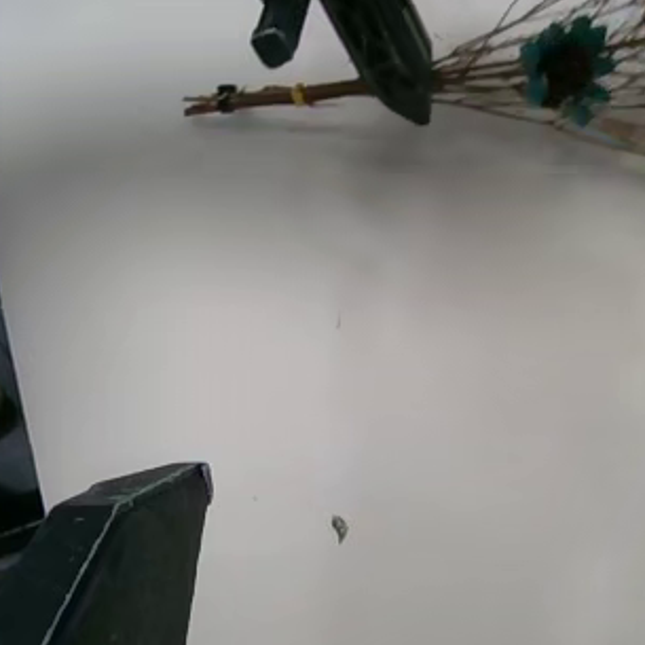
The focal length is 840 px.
What's the small teal flower's width?
Close to 3.6 cm.
What's the z-distance of the small teal flower from the camera?
It's roughly 32.8 cm from the lens.
